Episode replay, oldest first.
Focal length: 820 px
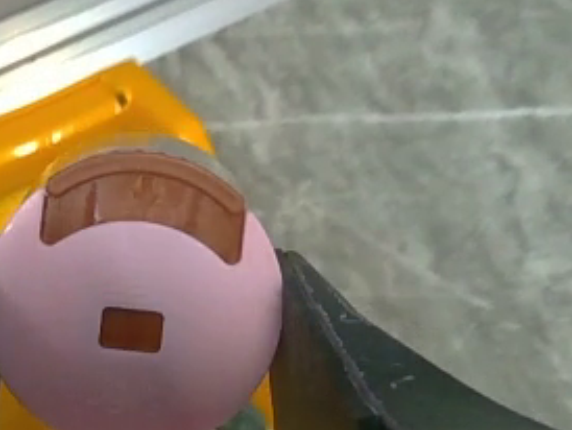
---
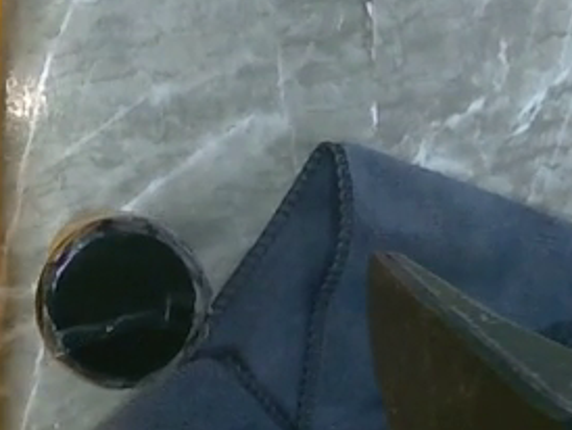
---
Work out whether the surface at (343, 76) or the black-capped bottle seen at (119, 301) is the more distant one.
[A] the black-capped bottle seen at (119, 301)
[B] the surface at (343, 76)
B
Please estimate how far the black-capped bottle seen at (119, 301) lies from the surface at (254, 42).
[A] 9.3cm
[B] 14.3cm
B
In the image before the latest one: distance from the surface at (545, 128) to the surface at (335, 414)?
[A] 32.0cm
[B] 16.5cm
A
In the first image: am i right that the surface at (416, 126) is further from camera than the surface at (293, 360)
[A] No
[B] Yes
B
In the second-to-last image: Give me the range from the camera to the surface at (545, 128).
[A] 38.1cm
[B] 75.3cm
A
